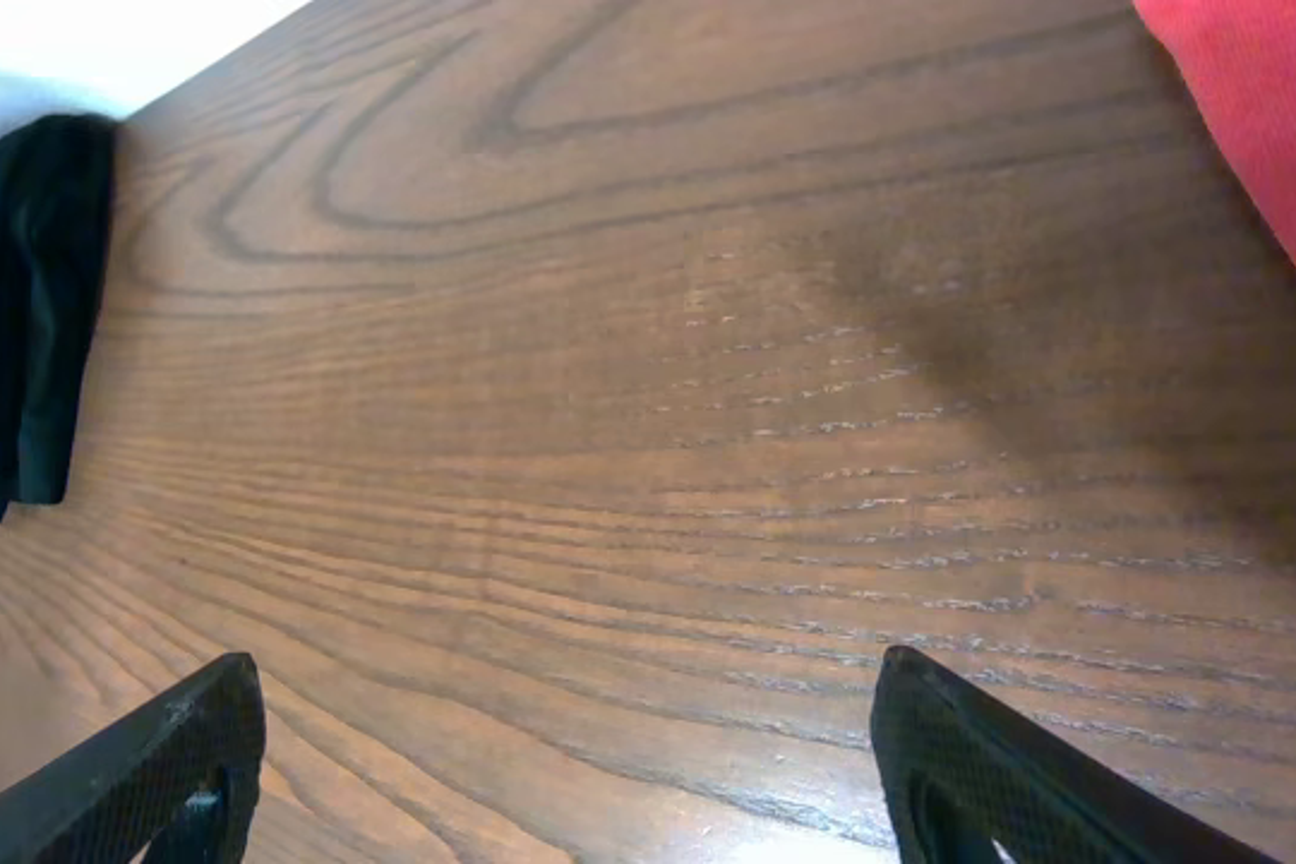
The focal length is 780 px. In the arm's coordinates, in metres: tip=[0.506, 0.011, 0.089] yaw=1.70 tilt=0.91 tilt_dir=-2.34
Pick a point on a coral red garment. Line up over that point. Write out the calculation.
Coral red garment: pixel (1254, 46)
Where the gripper would land: (845, 671)
Gap right in the image ≈ 0.083 m
Gap up in the image ≈ 0.106 m
Image right, in the arm's axes = (cos(yaw), sin(yaw)) = (cos(1.70), sin(1.70)) = (-0.129, 0.992)
Image up, in the arm's axes = (-sin(yaw), cos(yaw)) = (-0.992, -0.129)
Move = gap right · image right + gap up · image up = 0.083 · (-0.129, 0.992) + 0.106 · (-0.992, -0.129) = (-0.116, 0.069) m
New position = tip + move = (0.506, 0.011) + (-0.116, 0.069) = (0.390, 0.080) m
Length of the move = √((-0.116)² + 0.069²) = 0.135 m
Lined up to begin with (within 0.02 m)? 0.135 ≥ 0.02, so no
